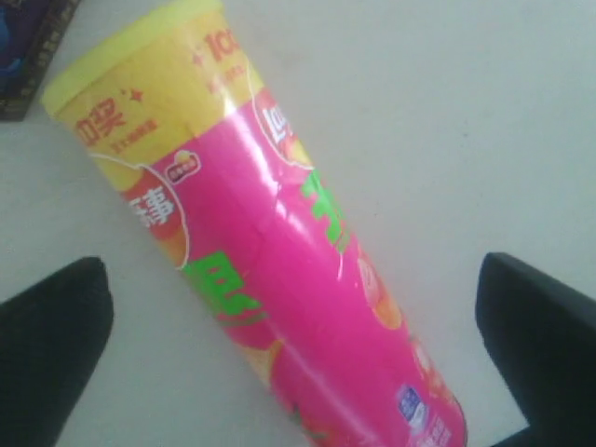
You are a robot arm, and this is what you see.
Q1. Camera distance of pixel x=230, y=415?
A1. ~23.1 centimetres

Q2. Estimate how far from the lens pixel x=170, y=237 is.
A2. ~15.0 centimetres

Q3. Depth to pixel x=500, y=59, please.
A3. ~22.7 centimetres

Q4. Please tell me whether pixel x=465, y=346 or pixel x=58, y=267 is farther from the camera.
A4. pixel x=465, y=346

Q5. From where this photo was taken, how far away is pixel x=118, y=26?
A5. ~19.1 centimetres

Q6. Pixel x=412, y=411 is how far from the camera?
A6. ~18.1 centimetres

